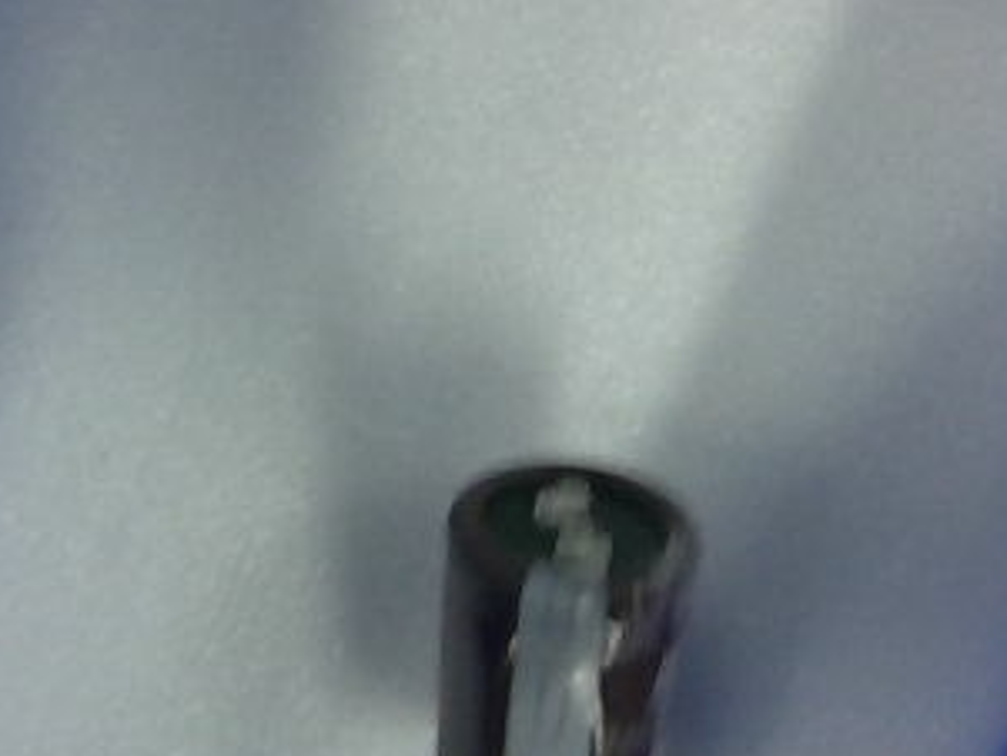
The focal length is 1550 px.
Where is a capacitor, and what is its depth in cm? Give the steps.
Pixel: (567, 583)
Edges: (444, 679), (664, 695)
Apparent span = sqrt((664 - 444)^2 + (695 - 679)^2) = 221 px
True span ≈ 3.0 cm
Depth = focal length * true span / apparent span = 1550 * 3.0 / 221 = 21.0 cm
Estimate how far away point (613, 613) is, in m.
0.198
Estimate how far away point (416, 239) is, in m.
0.233
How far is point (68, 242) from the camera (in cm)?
22.9
